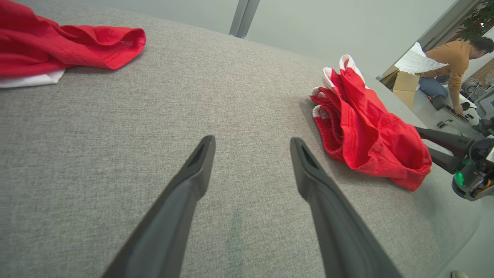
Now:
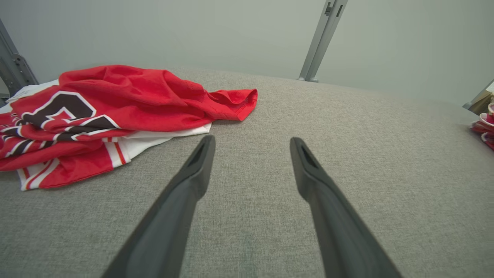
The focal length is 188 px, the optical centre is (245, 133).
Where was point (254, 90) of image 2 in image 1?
[139, 30]
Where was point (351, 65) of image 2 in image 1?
[283, 27]
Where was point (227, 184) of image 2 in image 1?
[70, 154]
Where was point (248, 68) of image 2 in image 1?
[167, 15]
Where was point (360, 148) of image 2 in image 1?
[266, 108]
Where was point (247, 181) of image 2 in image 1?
[103, 149]
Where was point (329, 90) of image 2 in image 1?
[248, 46]
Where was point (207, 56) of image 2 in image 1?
out of view
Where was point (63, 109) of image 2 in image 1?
out of view
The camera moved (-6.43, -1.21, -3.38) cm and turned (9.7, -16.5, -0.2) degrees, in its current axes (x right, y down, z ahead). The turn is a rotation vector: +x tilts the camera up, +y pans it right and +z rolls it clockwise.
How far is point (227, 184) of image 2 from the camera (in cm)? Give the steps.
Same point in image 1: (70, 154)
Lens distortion: too large to triangulate
Estimated depth ~ 18.6 cm
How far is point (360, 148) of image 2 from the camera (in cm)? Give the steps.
Same point in image 1: (266, 108)
Lens distortion: small
With the camera's turn undone = (266, 108) rotated by (-9.7, 16.5, 0.2) degrees = (324, 140)
Parallax in x = 324 - 360 = -36 px
Pixels from centre = 324 - 245 = 79 px
Depth = (focal length * move right - pixels from centre * move ahead) / parallax = (188 * (-6.43) - 79 * (-3.38)) / (-36) = (-1208.84 - (-267.02)) / (-36) = -941.82 / (-36) = 26.2 cm
